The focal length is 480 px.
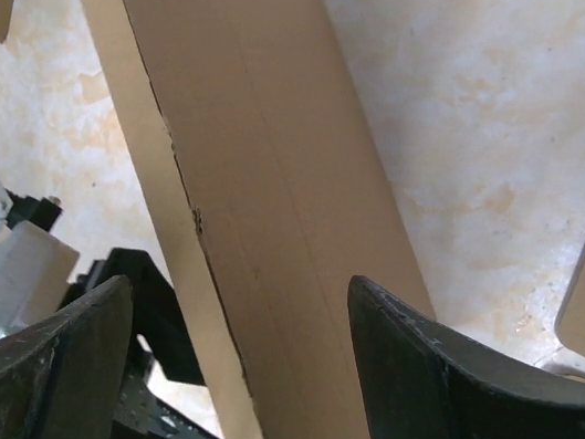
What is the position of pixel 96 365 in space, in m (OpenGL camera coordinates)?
(-0.046, -0.034, -0.107)

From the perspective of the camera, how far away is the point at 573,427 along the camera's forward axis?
1.97 inches

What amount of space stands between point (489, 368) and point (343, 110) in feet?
0.776

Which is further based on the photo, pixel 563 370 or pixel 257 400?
pixel 563 370

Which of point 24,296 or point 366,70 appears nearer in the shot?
point 24,296

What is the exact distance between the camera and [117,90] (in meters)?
0.140

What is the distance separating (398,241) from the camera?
0.316 m

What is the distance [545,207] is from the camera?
31.3cm

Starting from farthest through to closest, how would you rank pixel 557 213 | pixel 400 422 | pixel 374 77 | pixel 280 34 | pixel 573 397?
pixel 374 77
pixel 557 213
pixel 280 34
pixel 400 422
pixel 573 397

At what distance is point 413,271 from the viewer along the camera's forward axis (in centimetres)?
32.3

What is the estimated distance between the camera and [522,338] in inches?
12.80

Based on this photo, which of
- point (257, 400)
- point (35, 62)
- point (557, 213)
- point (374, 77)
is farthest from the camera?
point (35, 62)

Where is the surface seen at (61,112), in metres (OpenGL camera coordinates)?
(-0.222, 0.103, -0.439)

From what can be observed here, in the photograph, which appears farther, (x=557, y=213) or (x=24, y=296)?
(x=557, y=213)

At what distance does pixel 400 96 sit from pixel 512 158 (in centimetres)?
8.2

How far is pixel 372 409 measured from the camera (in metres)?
0.123

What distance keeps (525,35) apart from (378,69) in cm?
9.1

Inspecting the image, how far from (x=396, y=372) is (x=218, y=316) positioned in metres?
0.053

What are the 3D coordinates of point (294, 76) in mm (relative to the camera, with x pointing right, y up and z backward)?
(1, 72, -242)

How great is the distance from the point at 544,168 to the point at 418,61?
0.347 ft

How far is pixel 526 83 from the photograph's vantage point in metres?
0.309

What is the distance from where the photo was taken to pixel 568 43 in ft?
0.981

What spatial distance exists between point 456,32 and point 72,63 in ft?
1.086
